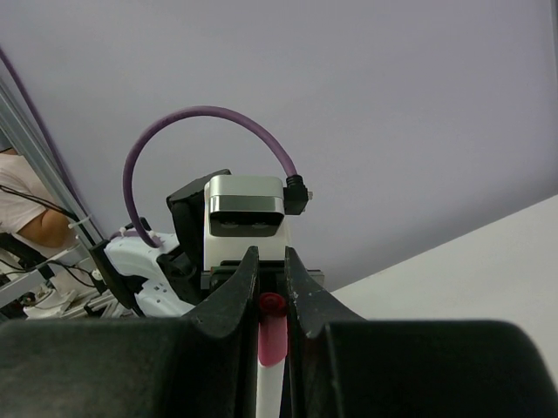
Q: i need the depth for pixel (497, 124)
Report lengths in millimeters. Tell me briefly.
A: Somewhere near 723 millimetres.
Q: i need the depth for pixel (149, 172)
Report lengths in millimeters. Tell me briefly.
A: Somewhere near 666 millimetres.
Q: i need the depth for pixel (336, 165)
Report lengths in millimeters. Tell me briefly.
A: Somewhere near 709 millimetres.
Q: i need the depth for pixel (100, 80)
Report lengths in millimeters. Tell me briefly.
A: Somewhere near 599 millimetres.
Q: i need the depth for pixel (105, 137)
Report lengths in millimeters. Tell me briefly.
A: Somewhere near 633 millimetres.
Q: i need the depth for pixel (276, 39)
Report lengths in millimeters. Tell me briefly.
A: Somewhere near 613 millimetres.
Q: What's the range from the camera to pixel (346, 131)? Report lengths in millimeters. Tell me briefly.
A: 688 millimetres.
